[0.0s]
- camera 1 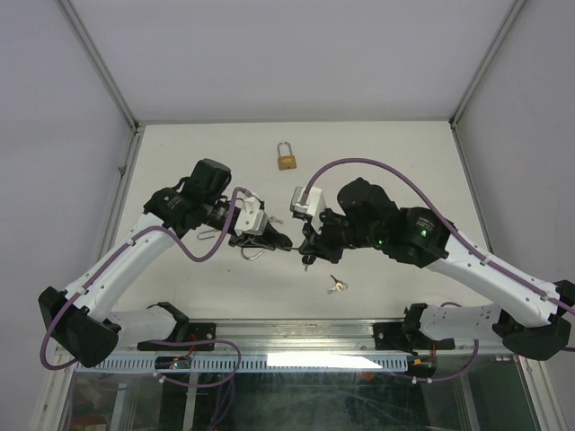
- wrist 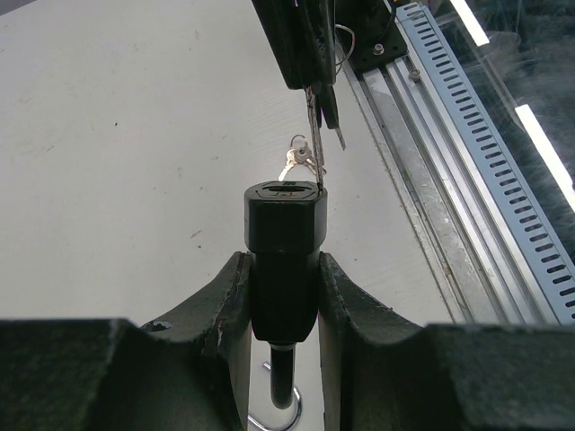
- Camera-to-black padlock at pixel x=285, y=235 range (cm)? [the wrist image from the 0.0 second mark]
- 10.7 centimetres
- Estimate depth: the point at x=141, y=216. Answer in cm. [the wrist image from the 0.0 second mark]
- 43.7 centimetres
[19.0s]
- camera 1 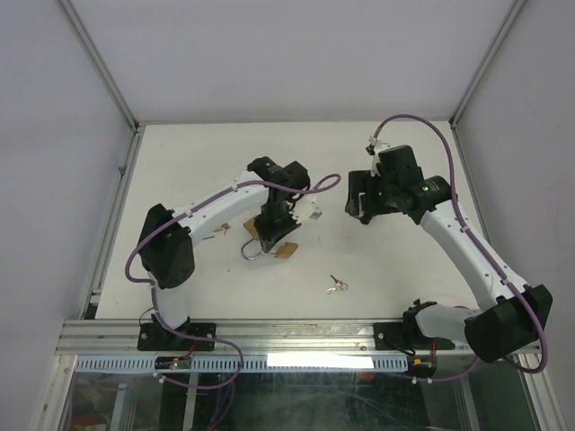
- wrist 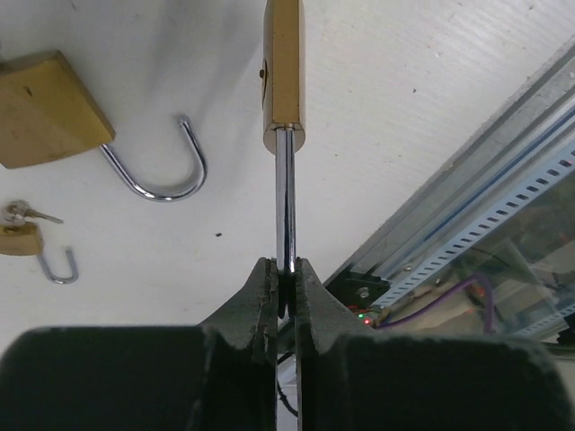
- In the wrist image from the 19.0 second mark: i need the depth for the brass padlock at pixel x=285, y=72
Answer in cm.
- 10.9 centimetres
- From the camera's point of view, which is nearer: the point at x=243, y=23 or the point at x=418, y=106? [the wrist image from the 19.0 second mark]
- the point at x=243, y=23
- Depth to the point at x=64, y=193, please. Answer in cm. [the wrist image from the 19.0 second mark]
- 23.9 centimetres
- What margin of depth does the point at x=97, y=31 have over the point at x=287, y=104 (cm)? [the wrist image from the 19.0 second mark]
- 5.9 centimetres
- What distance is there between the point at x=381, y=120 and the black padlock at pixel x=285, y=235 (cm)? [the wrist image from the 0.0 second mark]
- 35.6 centimetres
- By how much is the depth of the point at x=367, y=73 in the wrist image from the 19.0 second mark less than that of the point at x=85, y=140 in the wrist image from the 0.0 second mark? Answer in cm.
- 27.9 centimetres
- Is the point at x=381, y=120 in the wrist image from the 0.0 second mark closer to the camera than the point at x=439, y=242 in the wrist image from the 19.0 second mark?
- no
